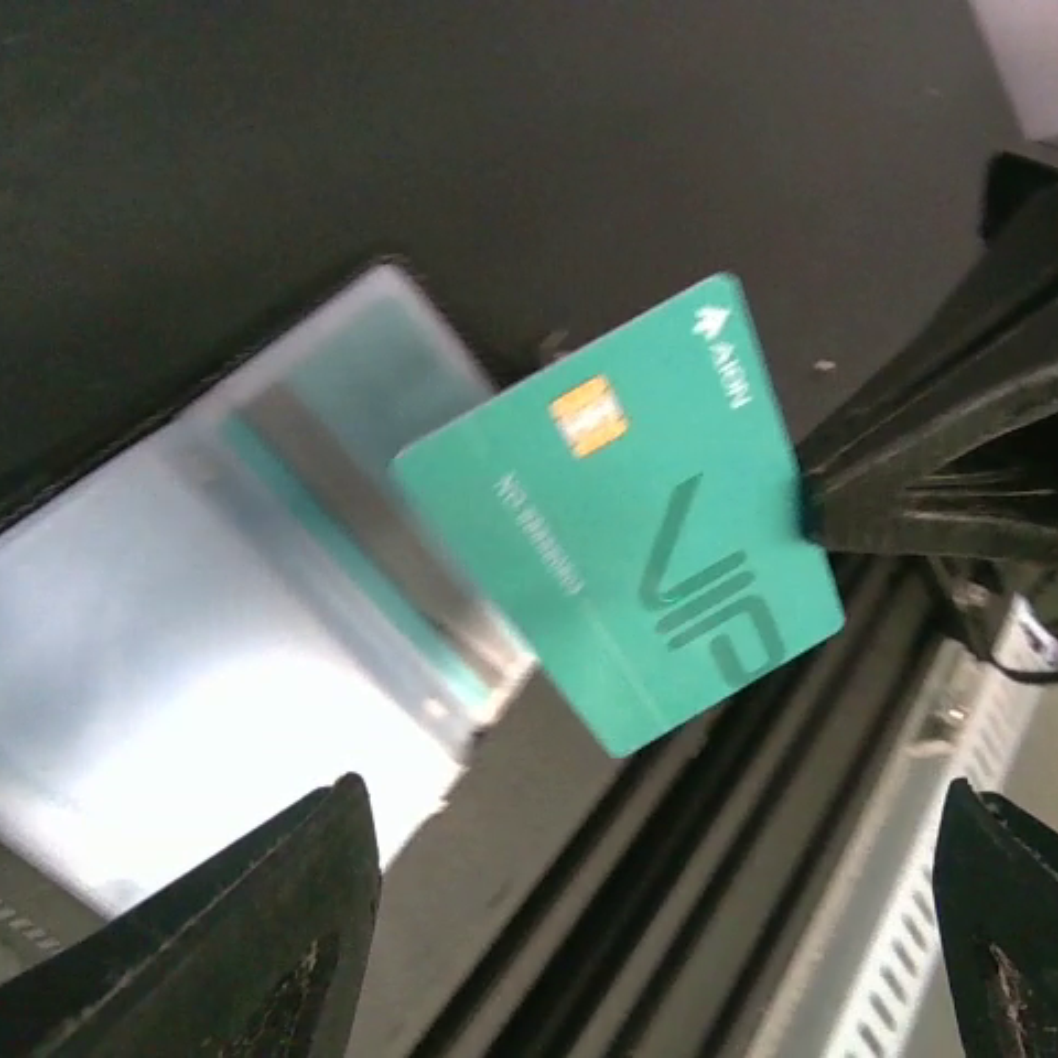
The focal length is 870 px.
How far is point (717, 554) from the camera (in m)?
0.147
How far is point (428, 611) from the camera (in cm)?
19.8
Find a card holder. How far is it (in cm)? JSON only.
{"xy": [188, 640], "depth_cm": 16.1}
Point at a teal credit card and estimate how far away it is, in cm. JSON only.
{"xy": [618, 508], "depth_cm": 13.6}
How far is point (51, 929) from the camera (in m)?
0.149
